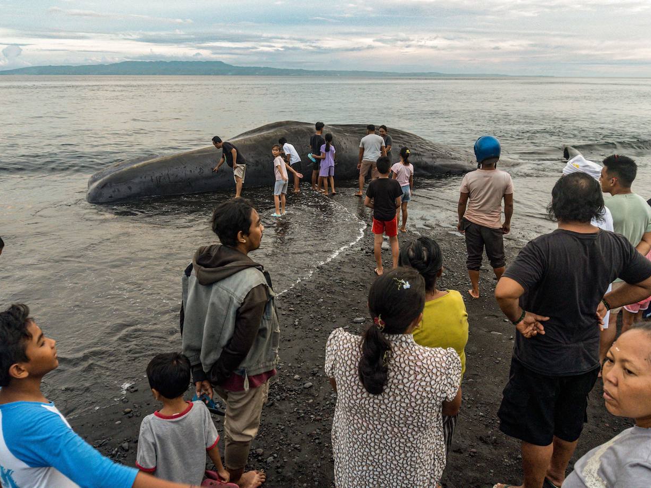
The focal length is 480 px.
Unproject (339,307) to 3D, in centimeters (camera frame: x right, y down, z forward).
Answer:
(19, 83, 621)

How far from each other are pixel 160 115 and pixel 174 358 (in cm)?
4601

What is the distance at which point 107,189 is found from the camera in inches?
486

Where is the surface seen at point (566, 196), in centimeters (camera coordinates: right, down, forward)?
(143, -28, 283)

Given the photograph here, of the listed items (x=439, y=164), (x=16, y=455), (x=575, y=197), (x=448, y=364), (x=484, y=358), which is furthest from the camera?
(x=439, y=164)

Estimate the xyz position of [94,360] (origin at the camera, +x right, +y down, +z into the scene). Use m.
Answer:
(-2.53, 1.27, 5.19)

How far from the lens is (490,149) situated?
18.6ft

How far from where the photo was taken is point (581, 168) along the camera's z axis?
16.1 feet

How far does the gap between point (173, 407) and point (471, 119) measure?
4375cm

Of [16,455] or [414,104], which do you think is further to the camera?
[414,104]

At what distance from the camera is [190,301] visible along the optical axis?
3040mm

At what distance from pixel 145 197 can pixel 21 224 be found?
9.95 feet

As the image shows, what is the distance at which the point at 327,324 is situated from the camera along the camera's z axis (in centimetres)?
579

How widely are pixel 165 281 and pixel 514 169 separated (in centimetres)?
1438

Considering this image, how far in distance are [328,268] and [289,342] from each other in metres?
2.33

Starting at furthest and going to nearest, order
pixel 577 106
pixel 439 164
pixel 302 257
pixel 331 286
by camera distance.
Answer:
pixel 577 106
pixel 439 164
pixel 302 257
pixel 331 286

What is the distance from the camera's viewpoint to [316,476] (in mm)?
3560

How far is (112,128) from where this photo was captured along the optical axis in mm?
32535

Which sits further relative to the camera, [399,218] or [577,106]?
[577,106]

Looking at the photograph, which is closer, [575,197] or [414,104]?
[575,197]

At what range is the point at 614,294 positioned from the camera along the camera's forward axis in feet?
10.1

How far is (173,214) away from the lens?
11.0m

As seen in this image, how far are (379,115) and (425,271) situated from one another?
46921 mm
